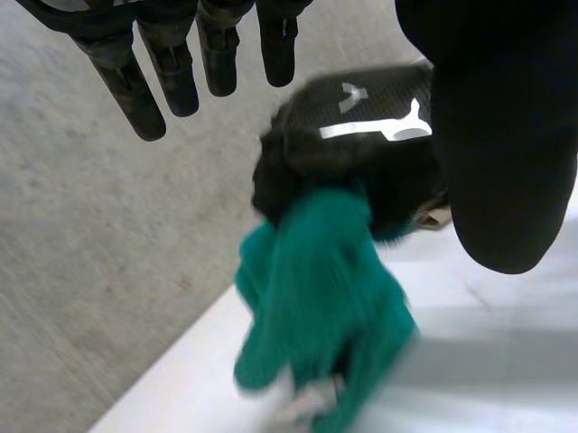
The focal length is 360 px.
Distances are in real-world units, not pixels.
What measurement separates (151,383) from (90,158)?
38.8 centimetres

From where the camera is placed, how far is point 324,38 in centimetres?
118.6

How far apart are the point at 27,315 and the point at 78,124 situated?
313mm

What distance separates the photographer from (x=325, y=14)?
1.215 meters

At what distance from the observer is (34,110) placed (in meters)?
0.556

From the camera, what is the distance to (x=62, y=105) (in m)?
0.585

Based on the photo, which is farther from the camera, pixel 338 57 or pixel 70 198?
pixel 338 57

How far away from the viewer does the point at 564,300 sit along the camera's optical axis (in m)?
0.309

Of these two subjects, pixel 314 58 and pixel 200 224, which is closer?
pixel 200 224

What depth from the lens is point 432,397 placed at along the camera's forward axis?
0.956 ft

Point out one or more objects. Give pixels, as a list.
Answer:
- teal cloth [325,299]

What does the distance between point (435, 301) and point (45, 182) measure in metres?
0.585

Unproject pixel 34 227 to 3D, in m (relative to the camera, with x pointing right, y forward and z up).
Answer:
(-0.385, 0.530, -0.012)

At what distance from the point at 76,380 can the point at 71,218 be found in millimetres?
250

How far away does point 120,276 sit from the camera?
1.982ft

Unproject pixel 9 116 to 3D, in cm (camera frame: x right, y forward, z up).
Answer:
(-42.4, 53.1, 15.6)

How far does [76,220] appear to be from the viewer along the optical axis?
1.873ft

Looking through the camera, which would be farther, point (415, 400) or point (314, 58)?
point (314, 58)
